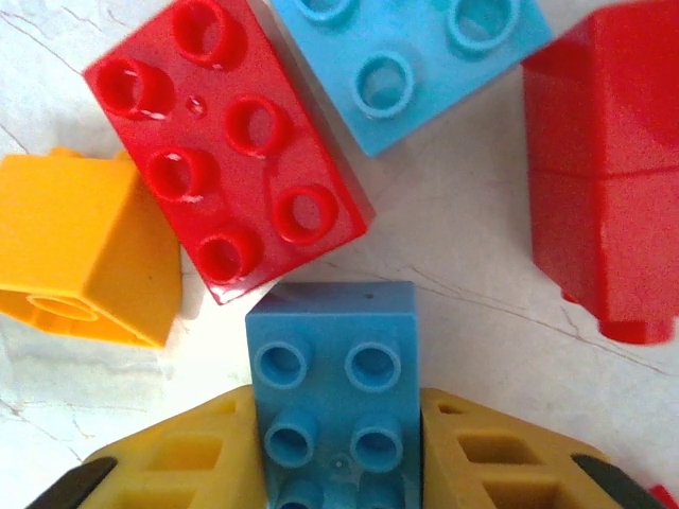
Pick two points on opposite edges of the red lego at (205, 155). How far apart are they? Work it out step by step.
Actual size ≈ 2.9 cm
Edge pixels: (150, 188), (299, 100)
Size in pixels = √((299 - 150)² + (188 - 100)²) = 173 px
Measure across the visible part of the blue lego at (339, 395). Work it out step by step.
Actual size ≈ 3.1 cm
Edge pixels: (255, 397), (418, 395)
Size in pixels = √((418 - 255)² + (397 - 395)²) = 163 px
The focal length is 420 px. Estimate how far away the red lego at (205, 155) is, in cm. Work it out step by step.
Distance from the camera = focal length · actual size / size in pixels = 420 · 2.9 / 173 = 7.0 cm
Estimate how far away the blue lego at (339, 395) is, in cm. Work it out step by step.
Distance from the camera = focal length · actual size / size in pixels = 420 · 3.1 / 163 = 8.0 cm
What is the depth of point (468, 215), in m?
0.084
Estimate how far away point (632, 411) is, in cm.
8.8
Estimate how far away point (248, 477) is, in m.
0.060
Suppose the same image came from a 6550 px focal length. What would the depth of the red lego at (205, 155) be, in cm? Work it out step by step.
Distance from the camera = focal length · actual size / size in pixels = 6550 · 2.9 / 173 = 109.8 cm
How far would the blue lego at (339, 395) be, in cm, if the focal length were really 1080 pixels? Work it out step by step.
Distance from the camera = focal length · actual size / size in pixels = 1080 · 3.1 / 163 = 20.5 cm
